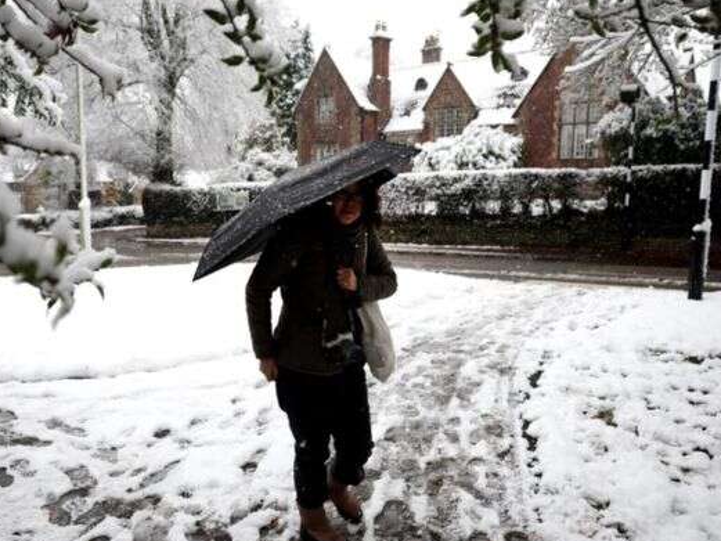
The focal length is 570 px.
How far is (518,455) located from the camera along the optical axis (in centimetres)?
373

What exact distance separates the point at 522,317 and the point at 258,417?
4.45 m

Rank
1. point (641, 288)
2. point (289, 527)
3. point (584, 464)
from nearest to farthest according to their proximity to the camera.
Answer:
point (289, 527) → point (584, 464) → point (641, 288)

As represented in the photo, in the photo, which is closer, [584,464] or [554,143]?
[584,464]

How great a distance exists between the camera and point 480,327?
7162 mm

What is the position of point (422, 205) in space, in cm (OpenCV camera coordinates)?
(217, -227, 1990)

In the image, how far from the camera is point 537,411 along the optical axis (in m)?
4.39

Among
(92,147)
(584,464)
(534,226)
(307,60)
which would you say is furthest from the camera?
(307,60)

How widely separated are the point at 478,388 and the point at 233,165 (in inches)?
1074

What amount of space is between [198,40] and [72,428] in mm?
21747

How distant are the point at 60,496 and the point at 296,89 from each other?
123 ft

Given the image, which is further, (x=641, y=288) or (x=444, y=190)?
(x=444, y=190)

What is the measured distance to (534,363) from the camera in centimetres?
561

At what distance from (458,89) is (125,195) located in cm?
2461

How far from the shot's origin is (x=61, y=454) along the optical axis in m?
3.80

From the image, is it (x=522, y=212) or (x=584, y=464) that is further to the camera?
(x=522, y=212)

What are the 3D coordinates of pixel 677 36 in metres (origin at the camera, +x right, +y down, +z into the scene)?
(1.34, -0.99, 2.43)

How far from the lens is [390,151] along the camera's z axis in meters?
2.74

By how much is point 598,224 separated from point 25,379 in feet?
48.4

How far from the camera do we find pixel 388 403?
466cm

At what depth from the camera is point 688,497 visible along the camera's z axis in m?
3.09

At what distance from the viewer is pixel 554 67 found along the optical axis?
92.6 feet

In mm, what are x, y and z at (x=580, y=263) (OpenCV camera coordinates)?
(5160, -165, 13471)
